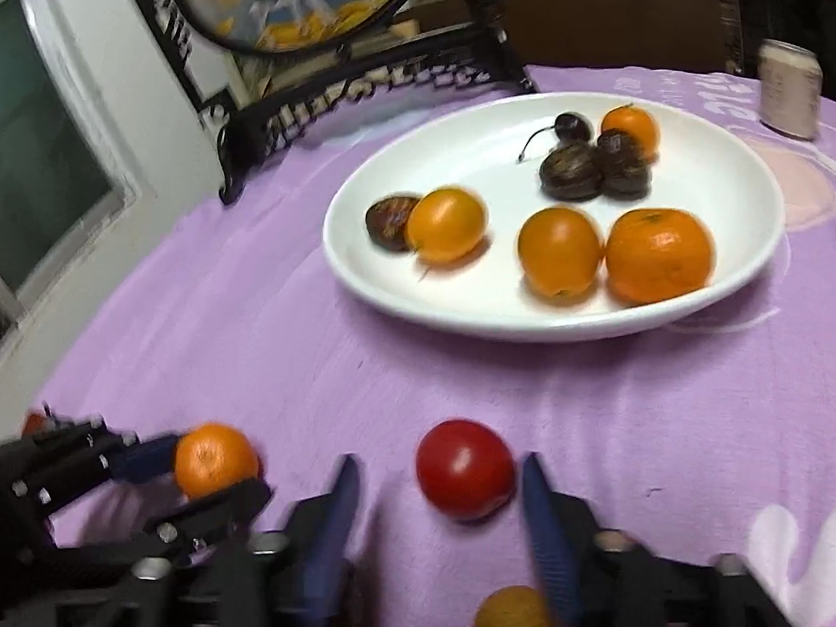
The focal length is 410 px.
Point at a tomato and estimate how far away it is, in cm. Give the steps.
Position in the image: (465, 465)
Opposite edges: (436, 426), (492, 511)
Span in pixels = sqrt((492 - 436)^2 + (511 - 426)^2) = 102 px
True span ≈ 3.1 cm
Distance = focal length * true span / span in pixels = 410 * 3.1 / 102 = 12.5 cm
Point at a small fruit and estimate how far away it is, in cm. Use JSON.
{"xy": [661, 251], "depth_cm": 12.8}
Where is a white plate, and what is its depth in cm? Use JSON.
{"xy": [705, 173], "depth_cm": 19.7}
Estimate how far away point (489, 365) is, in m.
0.166
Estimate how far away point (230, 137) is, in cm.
41.1
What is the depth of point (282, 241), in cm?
29.4
